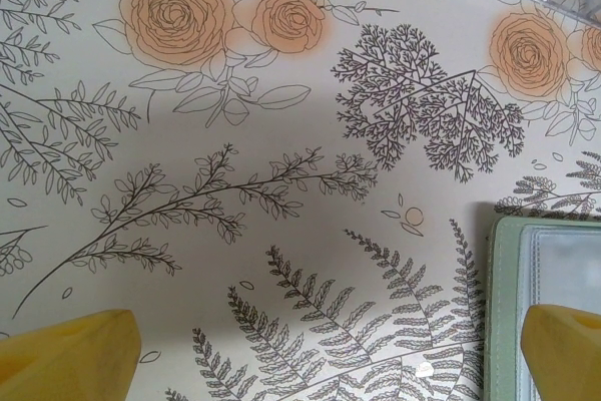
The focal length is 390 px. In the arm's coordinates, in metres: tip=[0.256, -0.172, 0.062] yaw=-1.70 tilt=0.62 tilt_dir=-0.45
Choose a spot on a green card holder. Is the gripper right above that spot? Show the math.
Green card holder: pixel (576, 262)
Spot straight below the gripper: (300, 295)
Error right in the picture: about 0.107 m
Error up in the picture: about 0.010 m
Picture right, in the arm's axes = (cos(yaw), sin(yaw)) = (cos(-1.70), sin(-1.70)) = (-0.129, -0.992)
Picture up, in the arm's axes = (-sin(yaw), cos(yaw)) = (0.992, -0.129)
Move = error right * picture right + error up * picture up = 0.107 * (-0.129, -0.992) + 0.010 * (0.992, -0.129) = (-0.004, -0.107) m
Target = tip + move = (0.256, -0.172) + (-0.004, -0.107) = (0.252, -0.279) m
Length of the move = sqrt((-0.004)^2 + (-0.107)^2) = 0.107 m
Lined up (within 0.02 m)? 0.107 >= 0.02, so no
